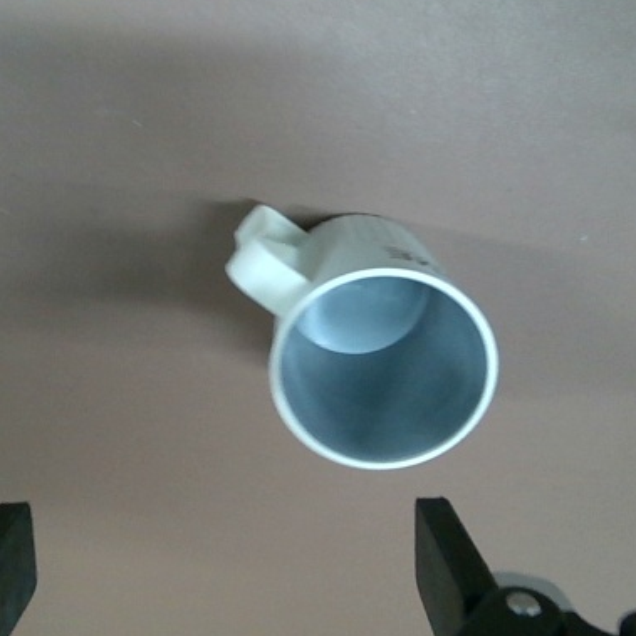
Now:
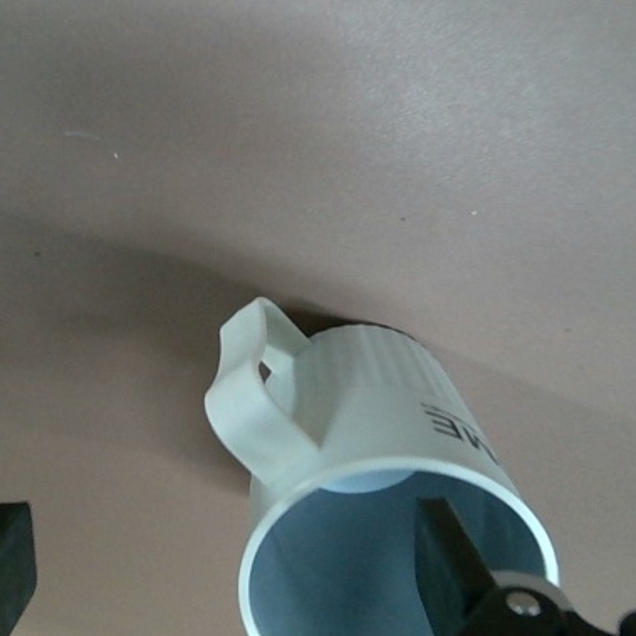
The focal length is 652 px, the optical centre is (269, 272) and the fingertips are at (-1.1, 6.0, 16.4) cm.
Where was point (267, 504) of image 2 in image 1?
[280, 322]
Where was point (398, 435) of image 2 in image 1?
[363, 262]
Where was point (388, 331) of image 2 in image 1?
[366, 216]
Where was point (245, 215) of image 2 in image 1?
[246, 152]
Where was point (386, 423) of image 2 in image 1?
[356, 259]
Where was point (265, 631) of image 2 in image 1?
[299, 419]
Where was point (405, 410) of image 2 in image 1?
[370, 251]
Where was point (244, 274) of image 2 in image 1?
[253, 196]
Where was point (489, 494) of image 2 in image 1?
[429, 286]
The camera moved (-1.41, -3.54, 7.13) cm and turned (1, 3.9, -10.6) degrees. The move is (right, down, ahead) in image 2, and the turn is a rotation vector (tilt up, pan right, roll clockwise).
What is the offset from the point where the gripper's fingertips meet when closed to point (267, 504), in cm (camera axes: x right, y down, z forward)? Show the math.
Match in image 1: (280, 322)
Lens distortion: small
With the camera's turn undone = (280, 322) rotated by (-1, -3.9, 10.6) degrees = (225, 331)
Parallax in y = 331 − 504 = -173 px
Pixels from centre = 331 − 272 = 59 px
Depth = (focal length × move down − pixels from centre × move ahead) ÷ parallax = (652 × (-3.54) − 59 × 7.13) ÷ (-173) = (-2308.08 − 420.67) ÷ (-173) = -2728.75 ÷ (-173) = 15.8 cm
Right of the camera = (x − centre x) × depth ÷ focal length = (267 − 269) × 15.8 ÷ 652 = 0.0 cm
Down from the camera = (y − centre y) × depth ÷ focal length = (504 − 272) × 15.8 ÷ 652 = 5.6 cm
From the fingertips = (right, down, depth) − fingertips = (0.0, 5.6, 15.8) − (-1.1, 6.0, 16.4) = (1.1, -0.4, -0.6) cm
Between the fingers? yes
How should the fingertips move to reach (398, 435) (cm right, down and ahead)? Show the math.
Match in image 1: (363, 262)
Lens distortion: small
With the camera's turn undone = (363, 262) rotated by (-1, -3.9, 10.6) degrees = (318, 287)
Parallax in y = 287 − 435 = -148 px
Pixels from centre = 287 − 272 = 15 px
Depth = (focal length × move down − pixels from centre × move ahead) ÷ parallax = (652 × (-3.54) − 15 × 7.13) ÷ (-148) = (-2308.08 − 106.95) ÷ (-148) = -2415.03 ÷ (-148) = 16.3 cm
Right of the camera = (x − centre x) × depth ÷ focal length = (398 − 269) × 16.3 ÷ 652 = 3.2 cm
Down from the camera = (y − centre y) × depth ÷ focal length = (435 − 272) × 16.3 ÷ 652 = 4.1 cm
From the fingertips = (right, down, depth) − fingertips = (3.2, 4.1, 16.3) − (-1.1, 6.0, 16.4) = (4.3, -1.9, -0.1) cm
Between the fingers? maybe
